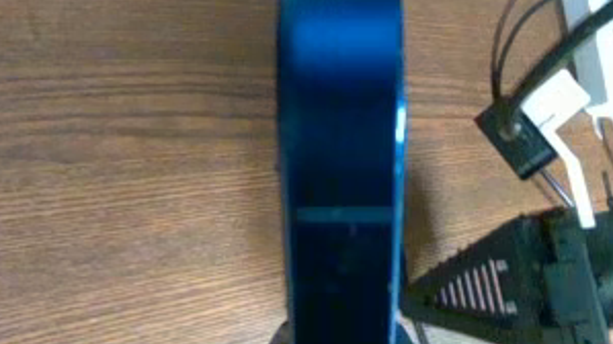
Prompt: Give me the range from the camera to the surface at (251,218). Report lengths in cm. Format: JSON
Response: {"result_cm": 33.0}

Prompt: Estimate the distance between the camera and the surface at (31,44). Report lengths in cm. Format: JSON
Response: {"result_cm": 28.0}

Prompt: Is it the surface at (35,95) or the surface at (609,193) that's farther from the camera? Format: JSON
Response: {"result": "surface at (609,193)"}

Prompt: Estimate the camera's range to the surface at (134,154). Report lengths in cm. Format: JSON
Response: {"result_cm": 29.9}

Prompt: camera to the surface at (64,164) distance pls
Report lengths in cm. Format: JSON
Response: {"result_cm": 28.1}

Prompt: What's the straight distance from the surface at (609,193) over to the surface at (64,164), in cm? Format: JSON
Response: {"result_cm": 42.5}

